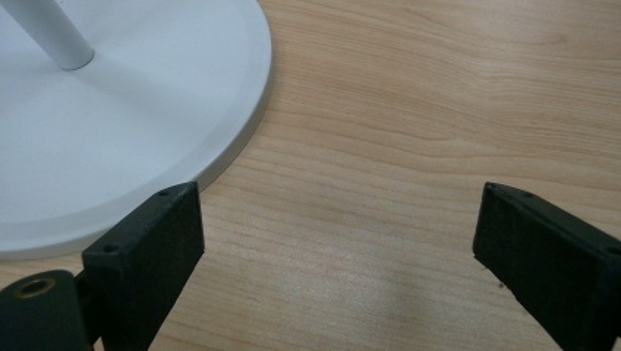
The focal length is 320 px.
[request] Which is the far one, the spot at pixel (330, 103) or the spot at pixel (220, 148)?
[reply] Looks like the spot at pixel (330, 103).
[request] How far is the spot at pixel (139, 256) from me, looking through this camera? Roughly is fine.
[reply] Approximately 6 cm.
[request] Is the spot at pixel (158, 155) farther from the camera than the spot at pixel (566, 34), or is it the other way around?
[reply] The spot at pixel (566, 34) is farther.
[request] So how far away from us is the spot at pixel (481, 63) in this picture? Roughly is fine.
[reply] 18 cm from the camera.
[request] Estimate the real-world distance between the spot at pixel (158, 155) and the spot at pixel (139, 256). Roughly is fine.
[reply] Just about 8 cm.
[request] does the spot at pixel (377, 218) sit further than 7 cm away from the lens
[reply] yes
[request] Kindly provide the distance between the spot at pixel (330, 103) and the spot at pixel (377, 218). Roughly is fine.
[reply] I get 6 cm.
